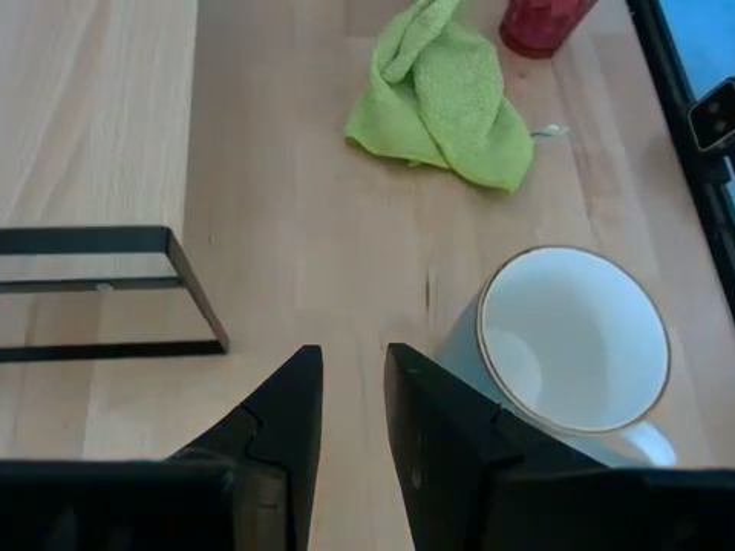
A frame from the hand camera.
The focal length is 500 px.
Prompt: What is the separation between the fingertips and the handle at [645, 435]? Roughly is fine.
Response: 19cm.

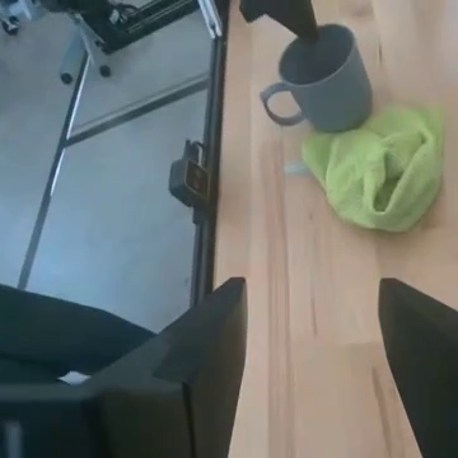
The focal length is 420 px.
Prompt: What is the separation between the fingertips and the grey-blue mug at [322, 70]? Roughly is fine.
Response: 41cm.

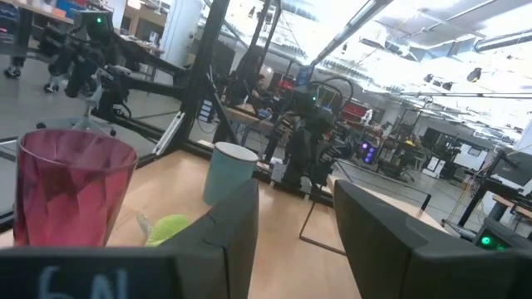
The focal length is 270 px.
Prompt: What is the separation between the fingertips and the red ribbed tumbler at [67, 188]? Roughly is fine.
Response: 20cm.

